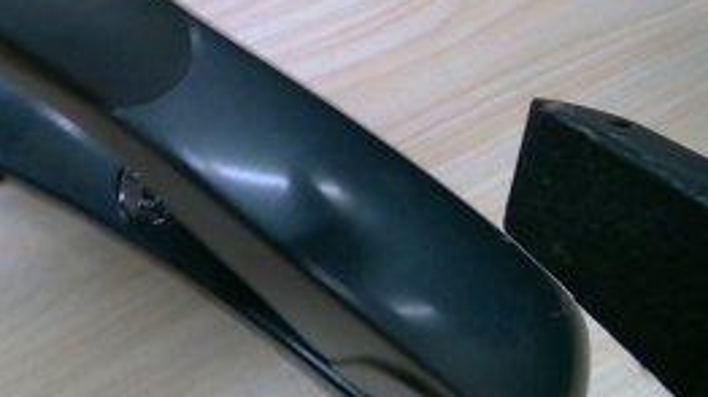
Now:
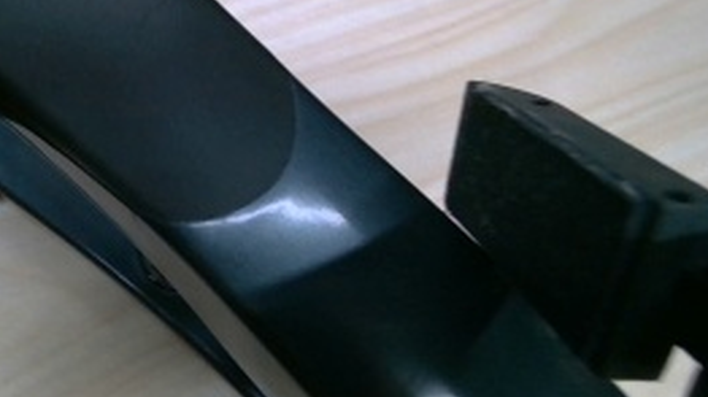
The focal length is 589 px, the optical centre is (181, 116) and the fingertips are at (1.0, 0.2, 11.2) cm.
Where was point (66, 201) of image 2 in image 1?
[61, 160]
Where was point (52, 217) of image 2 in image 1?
[49, 181]
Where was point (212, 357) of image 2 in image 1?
[209, 285]
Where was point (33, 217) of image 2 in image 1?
[34, 188]
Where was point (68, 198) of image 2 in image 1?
[63, 156]
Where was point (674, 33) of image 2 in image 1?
[555, 15]
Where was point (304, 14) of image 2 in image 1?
[240, 22]
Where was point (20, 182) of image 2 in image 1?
[17, 164]
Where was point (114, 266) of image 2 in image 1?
[106, 210]
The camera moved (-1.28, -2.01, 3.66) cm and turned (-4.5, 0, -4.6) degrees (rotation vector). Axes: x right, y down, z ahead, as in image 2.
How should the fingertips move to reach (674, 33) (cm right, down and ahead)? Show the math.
In image 1: (555, 15)
Lens distortion: small
Without the rotation = (555, 15) rotated by (4.5, 0, 4.6) degrees = (569, -2)
Disparity in x = 569 - 674 = -105 px
Pixels from centre = 569 - 181 = 388 px
Depth = (focal length × move right - pixels from centre × move ahead) / disparity = (589 × (-1.28) - 388 × 3.66) / (-105) = (-753.92 - 1420.08) / (-105) = -2174 / (-105) = 20.7 cm
Right of the camera ≈ 17.5 cm
Down from the camera ≈ -3.0 cm
Offset = (right, down, depth) - fingertips = (17.5, -3.0, 20.7) - (1.0, 0.2, 11.2) = (16.5, -3.2, 9.5) cm
Between the fingers? no
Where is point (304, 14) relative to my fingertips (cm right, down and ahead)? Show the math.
In image 1: (240, 22)
Lens distortion: small
Without the rotation = (240, 22) rotated by (4.5, 0, 4.6) degrees = (250, -21)
Disparity in x = 250 - 304 = -54 px
Pixels from centre = 250 - 181 = 69 px
Depth = (focal length × move right - pixels from centre × move ahead) / disparity = (589 × (-1.28) - 69 × 3.66) / (-54) = (-753.92 - 252.54) / (-54) = -1006.46 / (-54) = 18.6 cm
Right of the camera = (x - centre x) × depth / focal length = (304 - 181) × 18.6 / 589 = 3.9 cm
Down from the camera = (y - centre y) × depth / focal length = (14 - 116) × 18.6 / 589 = -3.2 cm
Offset = (right, down, depth) - fingertips = (3.9, -3.2, 18.6) - (1.0, 0.2, 11.2) = (2.9, -3.4, 7.4) cm
Between the fingers? no
